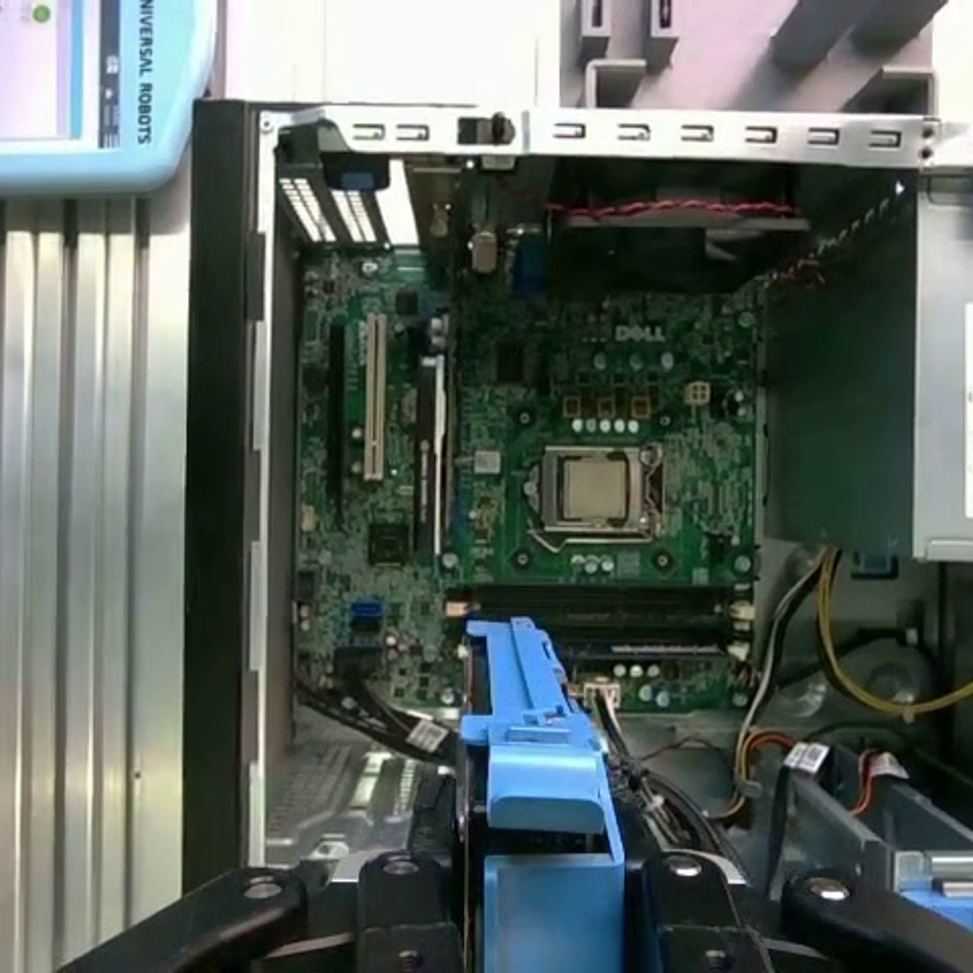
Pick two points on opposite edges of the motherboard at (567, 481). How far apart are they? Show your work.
Physical size: about 24.2 cm
Edges: (300, 477), (754, 485)
Size in the image = sqrt((754 - 300)^2 + (485 - 477)^2) = 454 px
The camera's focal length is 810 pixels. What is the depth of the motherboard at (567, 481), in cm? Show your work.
Distance from the camera = focal length * physical size / size in the image = 810 * 24.2 / 454 = 43.2 cm
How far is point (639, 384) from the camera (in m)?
0.430
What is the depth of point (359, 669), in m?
0.383
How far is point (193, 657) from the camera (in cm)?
27.0
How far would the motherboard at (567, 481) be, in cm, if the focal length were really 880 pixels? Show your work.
Distance from the camera = focal length * physical size / size in the image = 880 * 24.2 / 454 = 46.9 cm
